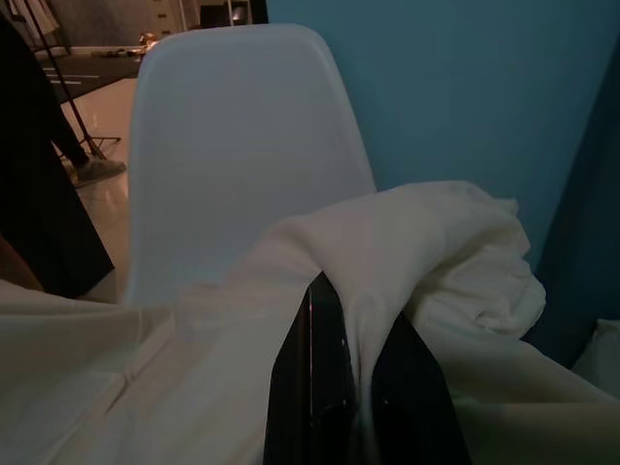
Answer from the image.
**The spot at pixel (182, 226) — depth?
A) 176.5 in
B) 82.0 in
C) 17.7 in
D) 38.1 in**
C) 17.7 in

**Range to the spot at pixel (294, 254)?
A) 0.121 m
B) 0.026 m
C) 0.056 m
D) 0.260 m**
A) 0.121 m

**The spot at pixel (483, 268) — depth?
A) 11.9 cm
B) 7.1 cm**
A) 11.9 cm

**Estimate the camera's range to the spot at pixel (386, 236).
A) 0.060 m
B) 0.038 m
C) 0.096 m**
C) 0.096 m

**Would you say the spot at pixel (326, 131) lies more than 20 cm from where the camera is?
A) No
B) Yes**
B) Yes

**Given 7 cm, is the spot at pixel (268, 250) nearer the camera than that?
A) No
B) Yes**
A) No

